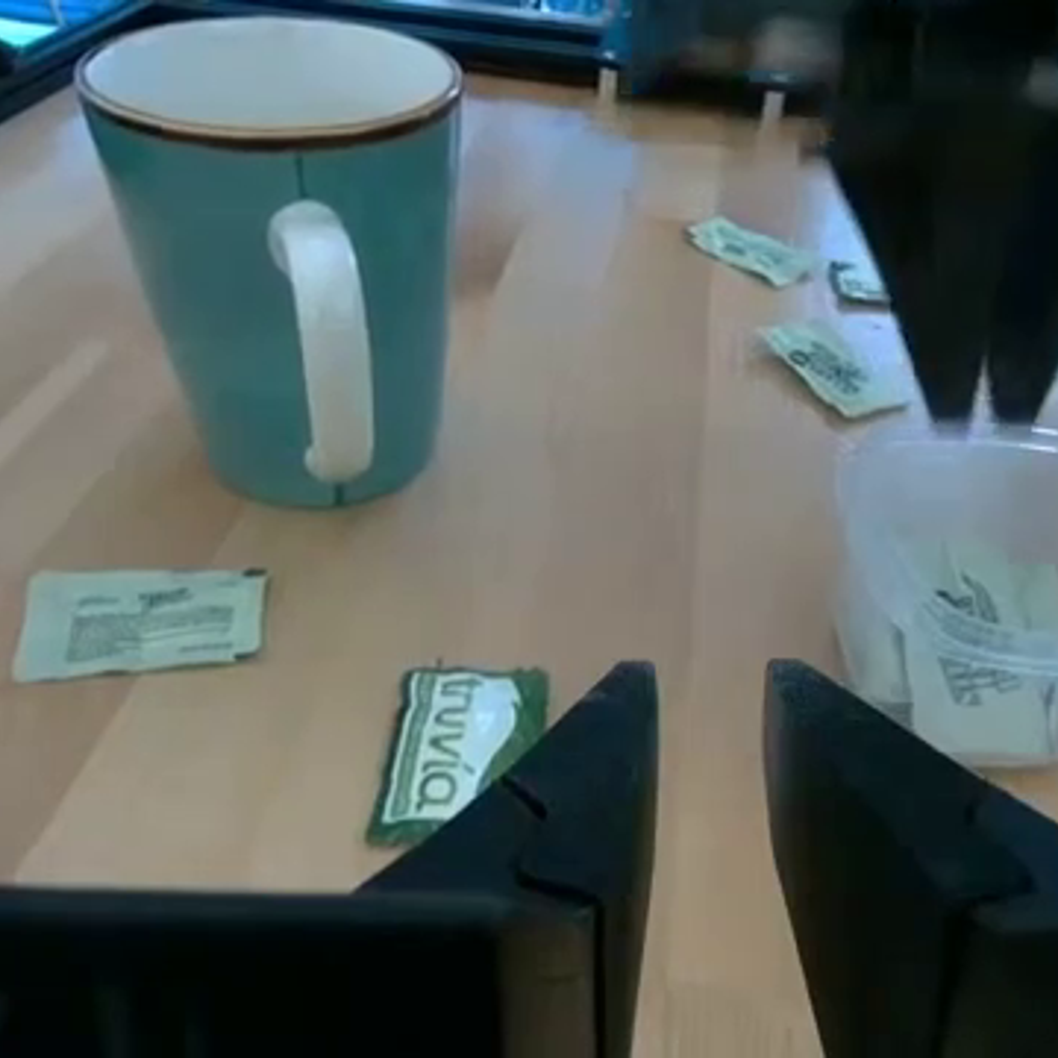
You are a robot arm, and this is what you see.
Question: Distance of the sachets from the lens, in meters? Round it.
Answer: About 0.25 m.

Question: How far does the mug lie from the point of view of this shot, in meters? Round it.
Answer: About 0.23 m.

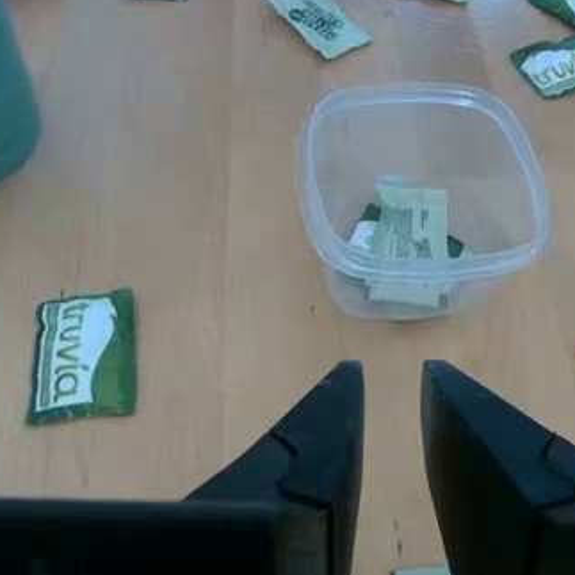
Question: Distance of the green Truvia sachet from the lens, in meters? Round it.
Answer: About 0.22 m.

